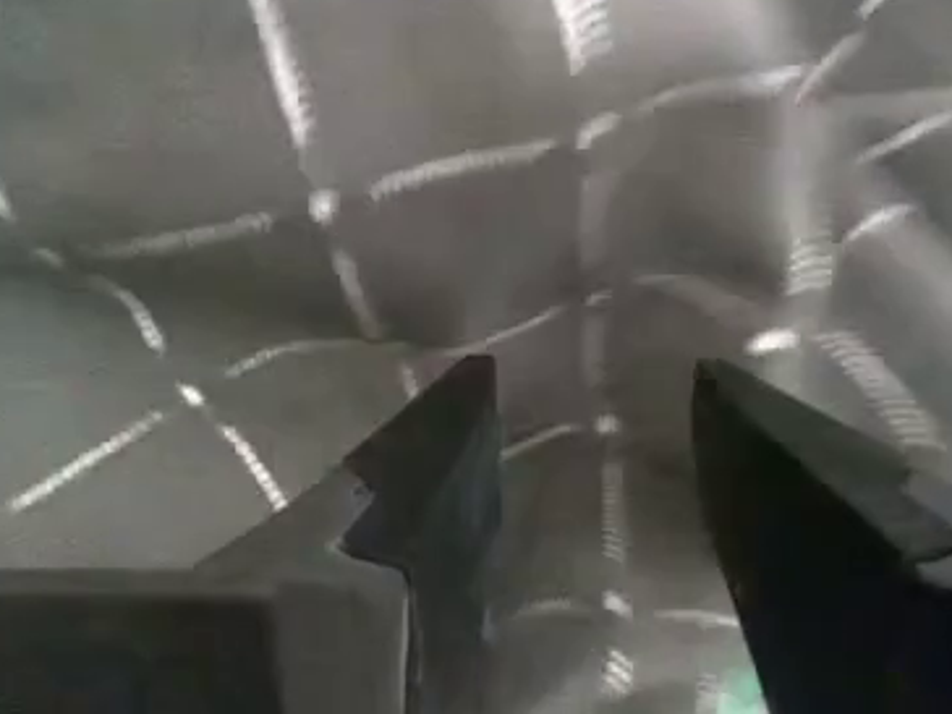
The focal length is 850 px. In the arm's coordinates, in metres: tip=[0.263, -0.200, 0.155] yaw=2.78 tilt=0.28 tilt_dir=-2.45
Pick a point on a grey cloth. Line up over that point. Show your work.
Grey cloth: pixel (236, 90)
Going straight down, the gripper lands at: (592, 383)
Error right in the picture ≈ -0.043 m
Error up in the picture ≈ 0.037 m
Picture right, in the arm's axes = (cos(yaw), sin(yaw)) = (cos(2.78), sin(2.78)) = (-0.935, 0.354)
Picture up, in the arm's axes = (-sin(yaw), cos(yaw)) = (-0.354, -0.935)
Move = error right × picture right + error up × picture up = -0.043 × (-0.935, 0.354) + 0.037 × (-0.354, -0.935) = (0.027, -0.050) m
Goal = tip + move = (0.263, -0.200) + (0.027, -0.050) = (0.290, -0.250) m
Distance to move = √(0.027² + (-0.050)²) = 0.057 m
Lined up before the move (within 0.02 m)? 0.057 ≥ 0.02, so no
